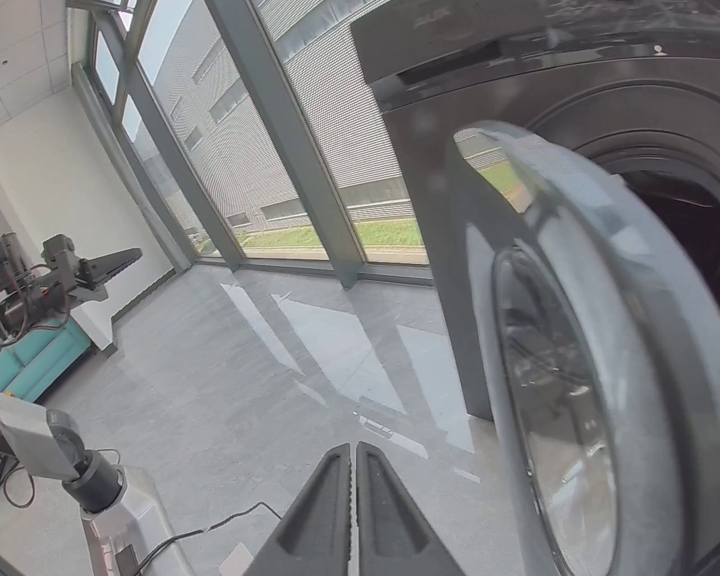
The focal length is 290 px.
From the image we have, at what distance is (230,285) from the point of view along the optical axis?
2249 mm

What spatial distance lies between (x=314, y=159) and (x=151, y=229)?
9.920 feet

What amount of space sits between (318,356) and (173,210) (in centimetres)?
304.6

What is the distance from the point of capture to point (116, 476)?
0.306m

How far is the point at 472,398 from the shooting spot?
0.631 metres

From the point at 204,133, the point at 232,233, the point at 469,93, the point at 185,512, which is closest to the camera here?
the point at 469,93

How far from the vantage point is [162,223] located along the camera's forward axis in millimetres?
3090

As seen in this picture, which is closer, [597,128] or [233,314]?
[597,128]

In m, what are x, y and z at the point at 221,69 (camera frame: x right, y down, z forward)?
(-0.710, -1.136, 1.203)

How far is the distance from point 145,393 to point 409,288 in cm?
160.1

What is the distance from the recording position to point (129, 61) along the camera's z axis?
150.7cm

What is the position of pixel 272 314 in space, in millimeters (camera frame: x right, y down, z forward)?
(-489, 146, 1586)

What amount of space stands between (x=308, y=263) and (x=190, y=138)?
1.316m

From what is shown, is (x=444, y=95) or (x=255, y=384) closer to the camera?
(x=444, y=95)

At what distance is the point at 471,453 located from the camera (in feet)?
2.031

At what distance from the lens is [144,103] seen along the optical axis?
66.43 inches

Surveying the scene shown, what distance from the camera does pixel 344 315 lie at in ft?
4.262

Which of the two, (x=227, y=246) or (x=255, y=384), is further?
(x=227, y=246)

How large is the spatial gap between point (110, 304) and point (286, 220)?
9.525ft

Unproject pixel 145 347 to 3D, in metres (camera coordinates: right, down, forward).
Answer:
(-1.717, 0.476, 1.985)

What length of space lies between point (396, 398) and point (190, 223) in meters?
3.104

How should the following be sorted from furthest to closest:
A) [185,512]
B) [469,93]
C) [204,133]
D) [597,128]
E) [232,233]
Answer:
[232,233] → [204,133] → [185,512] → [469,93] → [597,128]

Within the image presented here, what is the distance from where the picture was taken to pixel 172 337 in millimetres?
1906
